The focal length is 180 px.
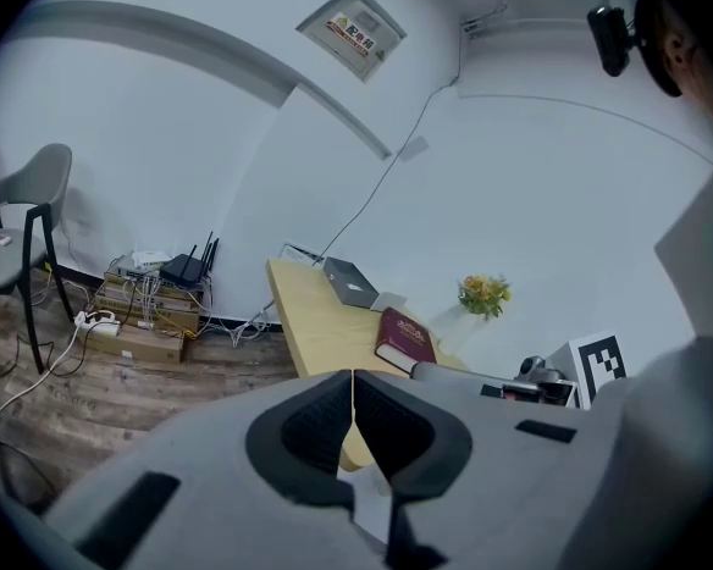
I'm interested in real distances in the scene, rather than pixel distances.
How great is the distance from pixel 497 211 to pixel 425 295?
0.482 m

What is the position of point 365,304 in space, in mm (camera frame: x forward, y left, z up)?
(606, -30, -65)

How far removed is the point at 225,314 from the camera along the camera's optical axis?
3.364ft

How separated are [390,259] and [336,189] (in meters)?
0.517

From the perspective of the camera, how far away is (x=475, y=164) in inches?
28.39

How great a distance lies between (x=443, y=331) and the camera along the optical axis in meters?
0.714

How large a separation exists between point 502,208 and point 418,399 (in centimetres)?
87.9

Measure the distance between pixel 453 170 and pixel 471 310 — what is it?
29.04 inches

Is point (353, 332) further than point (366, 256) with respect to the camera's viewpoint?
No

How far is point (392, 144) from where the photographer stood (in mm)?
954

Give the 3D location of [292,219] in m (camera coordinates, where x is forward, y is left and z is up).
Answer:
(0.966, 0.359, 0.371)

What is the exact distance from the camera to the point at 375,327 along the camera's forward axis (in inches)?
21.25

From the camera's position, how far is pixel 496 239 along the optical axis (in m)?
0.627

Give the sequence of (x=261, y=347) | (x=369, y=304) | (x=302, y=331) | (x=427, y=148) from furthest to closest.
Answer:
(x=261, y=347) → (x=427, y=148) → (x=369, y=304) → (x=302, y=331)

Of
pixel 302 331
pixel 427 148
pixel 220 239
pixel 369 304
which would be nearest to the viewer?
pixel 302 331

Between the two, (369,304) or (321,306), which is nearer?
(321,306)

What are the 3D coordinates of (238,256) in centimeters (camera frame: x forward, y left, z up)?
(90.6, 65.1, 15.4)

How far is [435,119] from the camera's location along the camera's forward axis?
92.3 centimetres

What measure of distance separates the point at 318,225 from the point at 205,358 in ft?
3.308

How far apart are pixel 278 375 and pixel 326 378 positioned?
1.147 m

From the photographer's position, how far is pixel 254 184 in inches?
30.18

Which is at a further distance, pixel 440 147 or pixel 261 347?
pixel 261 347

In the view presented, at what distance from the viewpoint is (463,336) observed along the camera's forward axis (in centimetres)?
57.8
